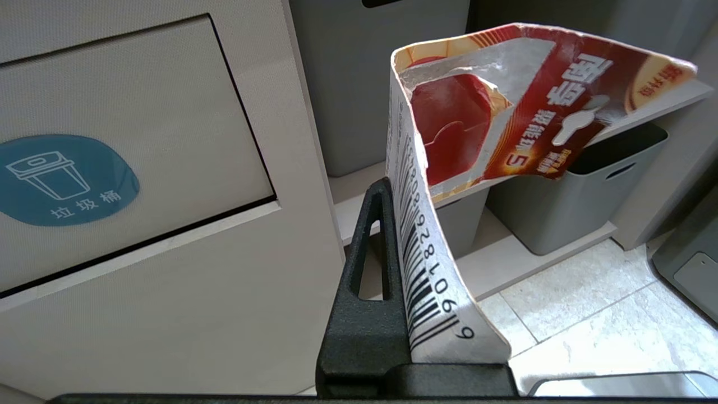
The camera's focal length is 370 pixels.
Operator: Give me the range from the camera to pixel column 183, row 292. Measure in cm. Number only.
Robot: 43.4
Operator: How far off is pixel column 333, row 256 from whoever took this picture (cm)? Number only.
Robot: 50.4
Operator: Distance of pixel column 558, row 364 from the lens (cm)? Number only.
Robot: 79.6
Operator: What's the distance to pixel column 677, row 320 from the camera position (cm)? Number only.
Robot: 83.1
Operator: what is distance of pixel column 206, row 49 to the camera
Measure in cm. Number only.
Robot: 26.9
Operator: Report the point-to-point distance between pixel column 167, row 270 and pixel column 333, row 256. Measure in cm. Number only.
Robot: 20.2
Operator: Quick one: depth of pixel column 203, row 180 (cm)? Number only.
Robot: 35.7
Operator: Is pixel column 167, row 270 out past 70 cm from the camera? Answer yes or no.
Robot: No.
